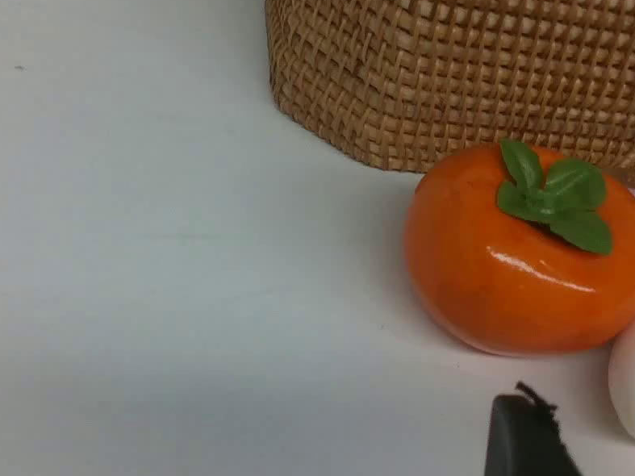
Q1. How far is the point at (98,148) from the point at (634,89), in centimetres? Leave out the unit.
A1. 22.6

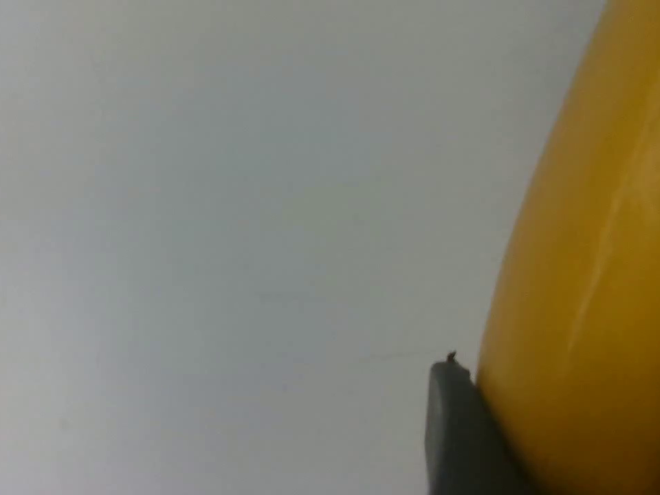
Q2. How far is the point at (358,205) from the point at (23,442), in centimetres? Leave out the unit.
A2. 13.4

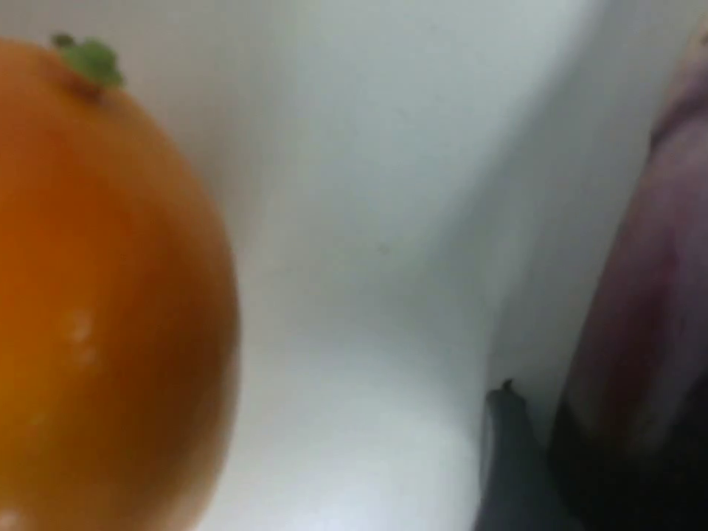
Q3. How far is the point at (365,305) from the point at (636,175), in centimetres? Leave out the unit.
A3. 5.0

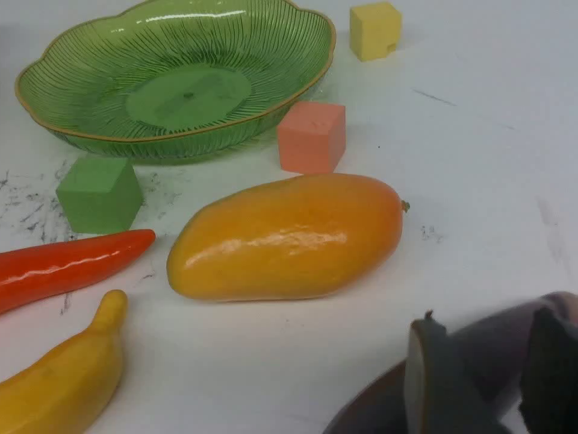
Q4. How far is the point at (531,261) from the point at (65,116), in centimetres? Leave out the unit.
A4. 35.2

